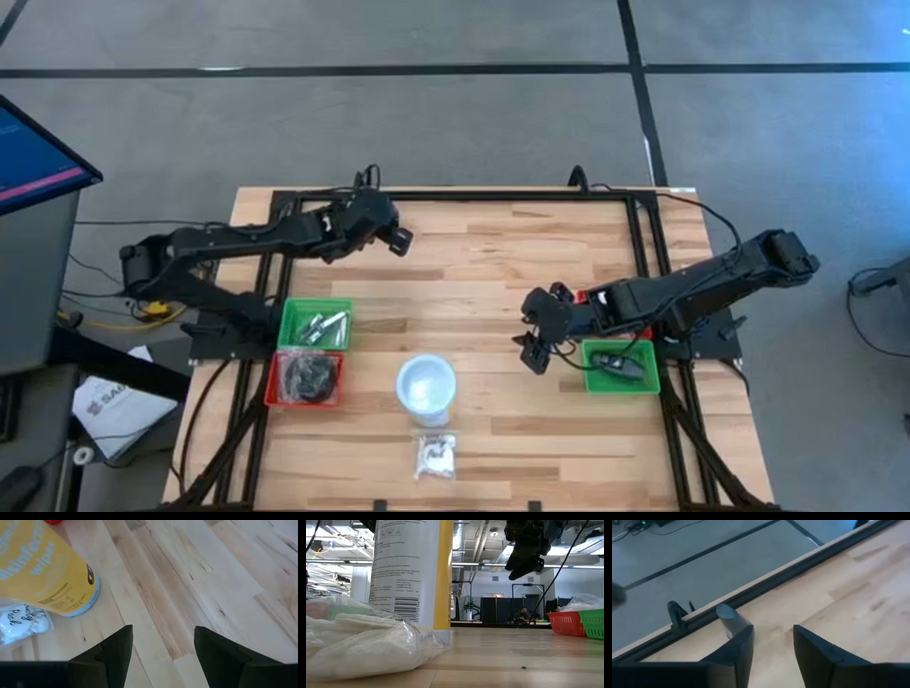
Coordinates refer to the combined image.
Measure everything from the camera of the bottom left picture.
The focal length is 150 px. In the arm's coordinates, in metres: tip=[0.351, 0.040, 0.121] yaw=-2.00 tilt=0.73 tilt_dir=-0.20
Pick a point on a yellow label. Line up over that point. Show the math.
Yellow label: pixel (51, 566)
Going straight down, the gripper lands at: (173, 645)
Error right in the image ≈ -0.133 m
Error up in the image ≈ 0.084 m
Image right, in the arm's axes = (cos(yaw), sin(yaw)) = (cos(-2.00), sin(-2.00)) = (-0.416, -0.909)
Image up, in the arm's axes = (-sin(yaw), cos(yaw)) = (0.909, -0.416)
Move = error right × image right + error up × image up = -0.133 × (-0.416, -0.909) + 0.084 × (0.909, -0.416) = (0.132, 0.086) m
New position = tip + move = (0.351, 0.040) + (0.132, 0.086) = (0.483, 0.126) m
Distance to move = √(0.132² + 0.086²) = 0.158 m
Lined up before the move (within 0.02 m)? 0.158 ≥ 0.02, so no
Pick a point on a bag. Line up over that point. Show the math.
Bag: pixel (23, 620)
Going straight down, the gripper lands at: (173, 645)
Error right in the image ≈ -0.258 m
Error up in the image ≈ 0.044 m
Image right, in the arm's axes = (cos(yaw), sin(yaw)) = (cos(-2.00), sin(-2.00)) = (-0.416, -0.909)
Image up, in the arm's axes = (-sin(yaw), cos(yaw)) = (0.909, -0.416)
Move = error right × image right + error up × image up = -0.258 × (-0.416, -0.909) + 0.044 × (0.909, -0.416) = (0.147, 0.216) m
New position = tip + move = (0.351, 0.040) + (0.147, 0.216) = (0.498, 0.256) m
Distance to move = √(0.147² + 0.216²) = 0.261 m
Lined up before the move (within 0.02 m)? 0.261 ≥ 0.02, so no
